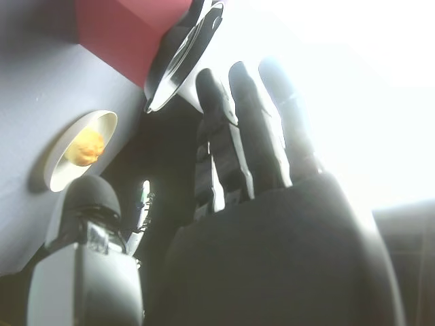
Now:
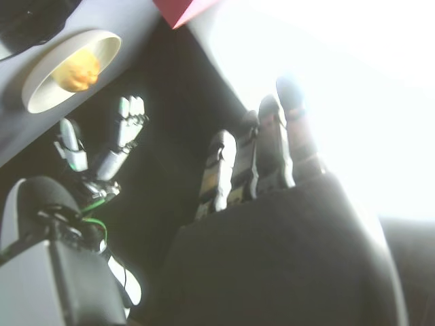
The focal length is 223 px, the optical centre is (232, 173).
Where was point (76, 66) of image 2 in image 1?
[83, 143]
